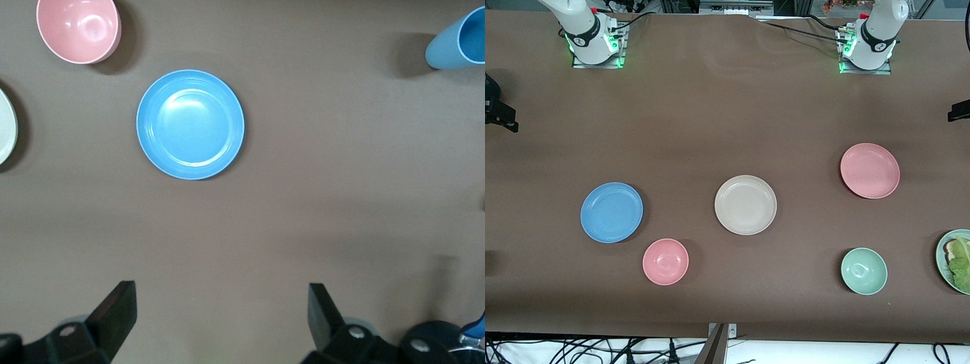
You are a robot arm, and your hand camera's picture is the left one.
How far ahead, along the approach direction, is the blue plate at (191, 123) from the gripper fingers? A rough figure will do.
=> Approximately 41 centimetres.
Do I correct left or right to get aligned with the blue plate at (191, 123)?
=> Hmm, left.
